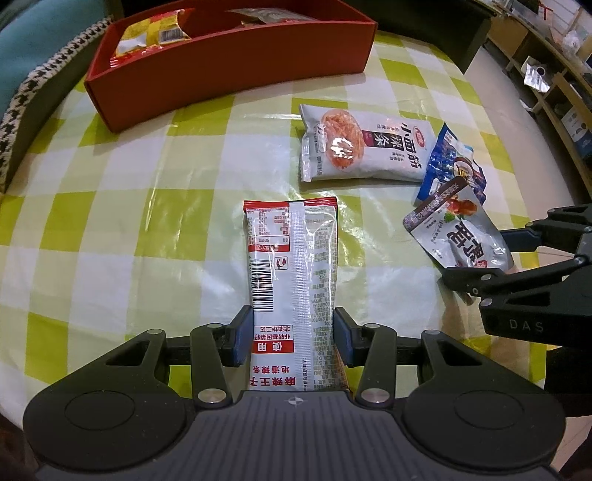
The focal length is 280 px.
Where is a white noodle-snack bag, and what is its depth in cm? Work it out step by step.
Pixel: (291, 238)
Opposite edges: (251, 296), (334, 293)
Apparent size = √((334 - 251)² + (296 - 293)²) = 83 px
True size ≈ 4.8 cm
Depth = focal length · true size / apparent size = 280 · 4.8 / 83 = 16.2 cm
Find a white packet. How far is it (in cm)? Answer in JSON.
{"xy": [451, 224], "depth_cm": 19.0}
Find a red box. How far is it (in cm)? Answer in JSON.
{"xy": [222, 60], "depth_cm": 20.0}
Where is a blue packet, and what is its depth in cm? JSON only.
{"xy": [451, 159], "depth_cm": 20.6}
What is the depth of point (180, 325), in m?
0.165
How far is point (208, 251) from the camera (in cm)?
18.4
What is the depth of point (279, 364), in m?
0.145
